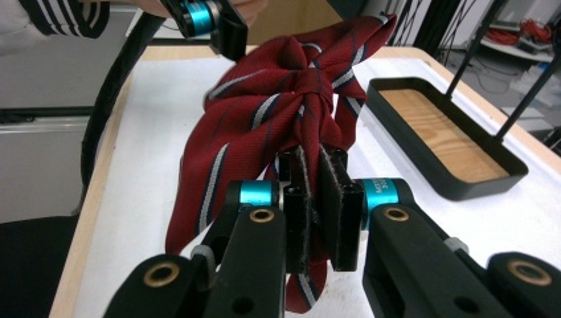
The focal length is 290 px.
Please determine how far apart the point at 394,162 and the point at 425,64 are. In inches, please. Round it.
12
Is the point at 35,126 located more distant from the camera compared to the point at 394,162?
yes
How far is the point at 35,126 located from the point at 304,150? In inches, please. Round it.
62
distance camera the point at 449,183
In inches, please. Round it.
11
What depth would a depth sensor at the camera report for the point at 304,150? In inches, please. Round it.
4
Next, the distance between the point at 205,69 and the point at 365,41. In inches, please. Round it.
14
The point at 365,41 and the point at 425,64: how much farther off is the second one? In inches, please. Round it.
16
